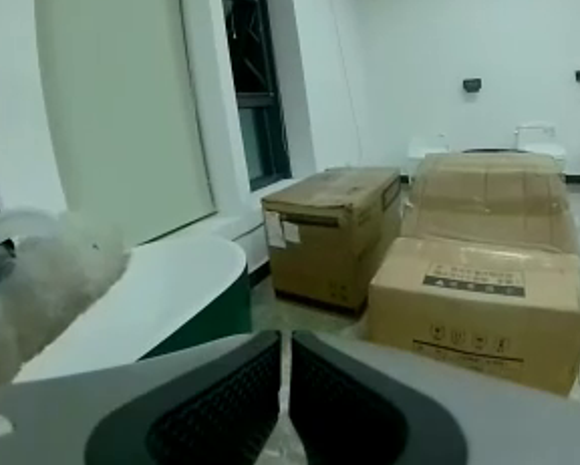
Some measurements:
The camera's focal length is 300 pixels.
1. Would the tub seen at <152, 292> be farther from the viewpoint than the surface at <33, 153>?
yes
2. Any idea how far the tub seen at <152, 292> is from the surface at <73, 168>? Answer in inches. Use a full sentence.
The distance from the tub seen at <152, 292> to the surface at <73, 168> is 21.7 in.
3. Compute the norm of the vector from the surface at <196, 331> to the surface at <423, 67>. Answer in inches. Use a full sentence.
A string stretched from the surface at <196, 331> to the surface at <423, 67> would measure 114.7 in.
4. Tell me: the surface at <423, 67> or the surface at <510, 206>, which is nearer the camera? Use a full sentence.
Of the surface at <423, 67> and the surface at <510, 206>, the one in front from the camera's view is the surface at <510, 206>.
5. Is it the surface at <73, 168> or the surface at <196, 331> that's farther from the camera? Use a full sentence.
Between the surface at <73, 168> and the surface at <196, 331>, the more distant from the lens is the surface at <73, 168>.
